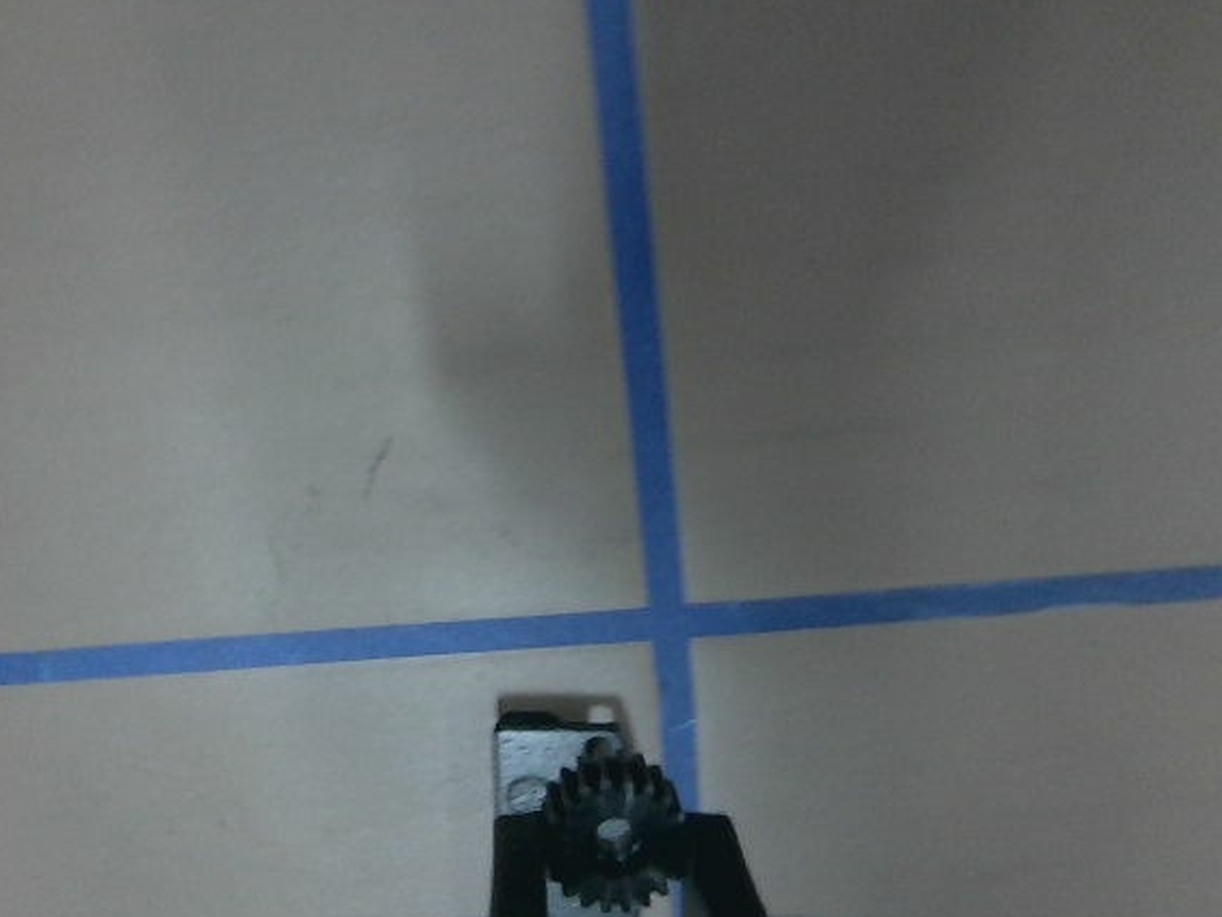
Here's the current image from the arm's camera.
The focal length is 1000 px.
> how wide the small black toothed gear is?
19 mm wide.
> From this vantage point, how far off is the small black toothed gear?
Depth: 154 mm.
